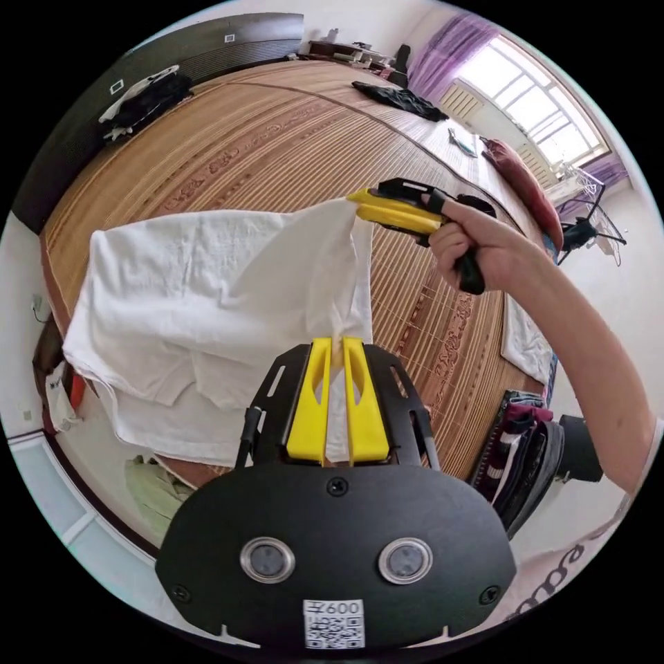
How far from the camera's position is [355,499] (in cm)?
4.3

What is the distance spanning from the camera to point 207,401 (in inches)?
10.92

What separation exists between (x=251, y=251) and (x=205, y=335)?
0.168 meters

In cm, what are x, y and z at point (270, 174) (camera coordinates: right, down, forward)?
(-14.6, -36.7, 33.3)

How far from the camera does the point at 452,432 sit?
0.350 metres

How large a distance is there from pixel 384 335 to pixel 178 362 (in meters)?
0.380

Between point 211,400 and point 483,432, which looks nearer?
point 211,400

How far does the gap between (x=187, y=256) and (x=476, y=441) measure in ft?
2.508

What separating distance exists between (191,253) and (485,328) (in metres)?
0.671

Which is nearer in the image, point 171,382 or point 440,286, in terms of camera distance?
point 171,382

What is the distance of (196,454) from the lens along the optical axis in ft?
0.857

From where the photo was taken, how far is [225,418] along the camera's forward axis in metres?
0.280

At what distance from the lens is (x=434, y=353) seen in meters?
0.366

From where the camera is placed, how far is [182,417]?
10.40 inches

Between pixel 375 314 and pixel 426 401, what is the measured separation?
199 millimetres

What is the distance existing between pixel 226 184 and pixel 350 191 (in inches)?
11.13

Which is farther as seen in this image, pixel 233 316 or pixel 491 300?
pixel 491 300

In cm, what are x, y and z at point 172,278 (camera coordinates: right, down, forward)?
(-30.0, -10.9, 27.4)

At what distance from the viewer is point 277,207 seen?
336mm

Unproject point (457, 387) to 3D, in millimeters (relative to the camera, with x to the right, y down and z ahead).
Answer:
(264, 108, 364)

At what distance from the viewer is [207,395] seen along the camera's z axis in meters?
0.275
